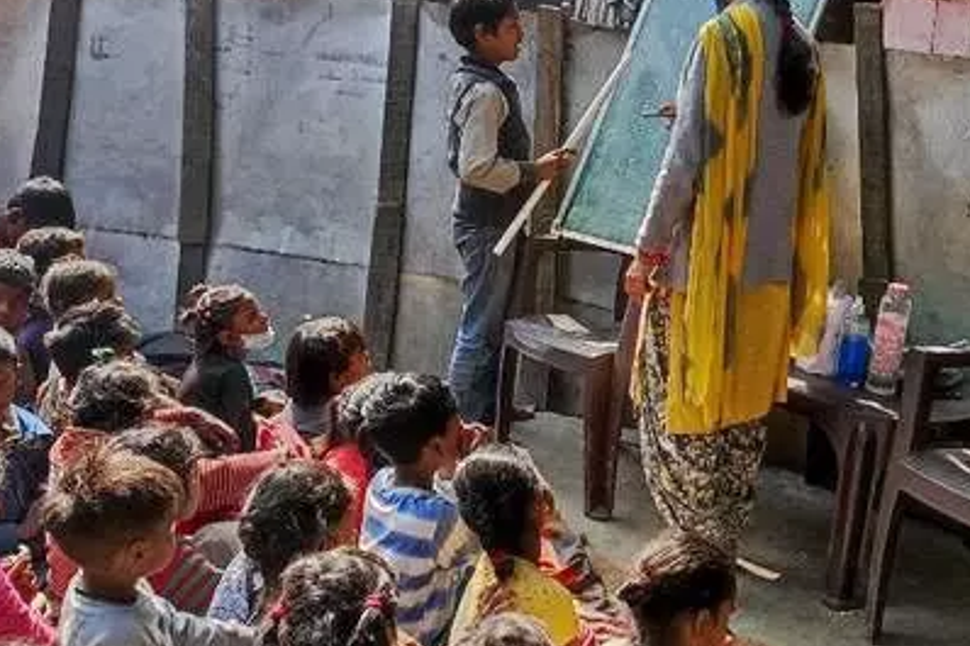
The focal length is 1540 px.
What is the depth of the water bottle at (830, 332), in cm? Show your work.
Edges: (849, 292), (813, 374)
Physical size: about 30.3 cm
Size in the image = sqrt((849 - 813)^2 + (374 - 292)^2) = 90 px
Depth = focal length * physical size / size in the image = 1540 * 30.3 / 90 = 518.5 cm
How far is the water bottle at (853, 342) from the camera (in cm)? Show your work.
Edges: (862, 298), (844, 385)
Physical size: about 29.1 cm
Size in the image = sqrt((862 - 844)^2 + (385 - 298)^2) = 89 px
Depth = focal length * physical size / size in the image = 1540 * 29.1 / 89 = 503.5 cm
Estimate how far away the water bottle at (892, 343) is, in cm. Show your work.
Edges: (897, 281), (882, 390)
Physical size: about 36.0 cm
Size in the image = sqrt((897 - 882)^2 + (390 - 281)^2) = 110 px
Depth = focal length * physical size / size in the image = 1540 * 36.0 / 110 = 504.0 cm
